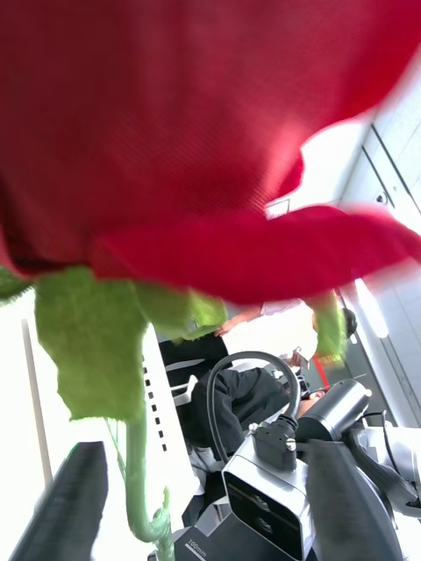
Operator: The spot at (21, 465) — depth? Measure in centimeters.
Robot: Approx. 40.8 cm
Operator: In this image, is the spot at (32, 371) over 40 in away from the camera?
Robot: No
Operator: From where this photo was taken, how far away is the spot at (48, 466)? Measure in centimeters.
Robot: Approx. 44.7 cm
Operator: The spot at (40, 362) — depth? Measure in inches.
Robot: Approx. 18.9 in
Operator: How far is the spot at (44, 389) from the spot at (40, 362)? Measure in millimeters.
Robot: Approx. 38 mm
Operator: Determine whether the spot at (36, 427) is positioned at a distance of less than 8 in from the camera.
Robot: No
